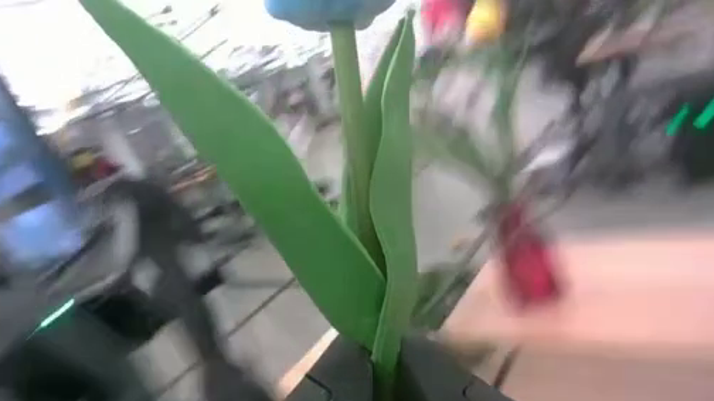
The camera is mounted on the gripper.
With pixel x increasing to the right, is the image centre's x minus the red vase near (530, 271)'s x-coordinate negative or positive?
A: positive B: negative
B

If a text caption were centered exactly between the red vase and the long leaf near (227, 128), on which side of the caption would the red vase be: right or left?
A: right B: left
A

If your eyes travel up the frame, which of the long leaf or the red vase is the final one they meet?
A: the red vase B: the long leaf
B

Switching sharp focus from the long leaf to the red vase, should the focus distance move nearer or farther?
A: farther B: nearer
A

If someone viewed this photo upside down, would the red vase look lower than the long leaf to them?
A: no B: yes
A

